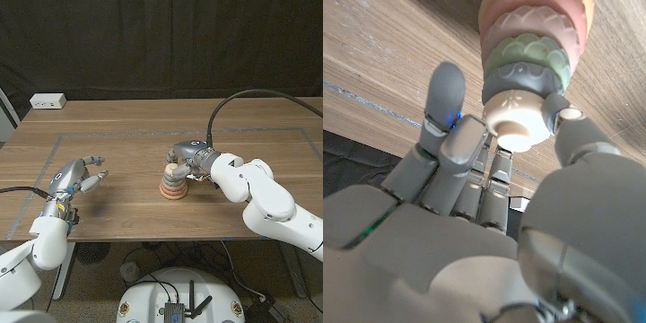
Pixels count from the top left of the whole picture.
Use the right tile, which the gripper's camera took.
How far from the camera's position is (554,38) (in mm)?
134

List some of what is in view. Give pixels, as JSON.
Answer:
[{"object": "cream rounded cap ring", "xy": [517, 119]}]

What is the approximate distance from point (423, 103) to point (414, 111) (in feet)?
0.125

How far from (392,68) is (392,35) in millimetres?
53

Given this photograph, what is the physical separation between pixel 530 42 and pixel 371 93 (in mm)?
293

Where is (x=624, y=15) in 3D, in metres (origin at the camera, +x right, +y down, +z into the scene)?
(0.112, -0.108, 0.167)

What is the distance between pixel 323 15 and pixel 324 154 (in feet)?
1.322

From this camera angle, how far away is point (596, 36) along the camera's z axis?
0.185 m

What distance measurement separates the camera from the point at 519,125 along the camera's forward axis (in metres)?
0.127

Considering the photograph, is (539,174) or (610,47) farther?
(539,174)

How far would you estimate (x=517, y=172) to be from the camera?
560 millimetres

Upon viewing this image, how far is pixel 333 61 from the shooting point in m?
0.272

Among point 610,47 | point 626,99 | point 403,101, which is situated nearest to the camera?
point 610,47

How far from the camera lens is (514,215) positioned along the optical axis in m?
0.877

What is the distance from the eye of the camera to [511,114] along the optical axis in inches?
4.84

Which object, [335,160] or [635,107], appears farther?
[335,160]

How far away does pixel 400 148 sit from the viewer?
544mm

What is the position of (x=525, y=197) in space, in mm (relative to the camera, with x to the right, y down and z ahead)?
(166, 138, 818)
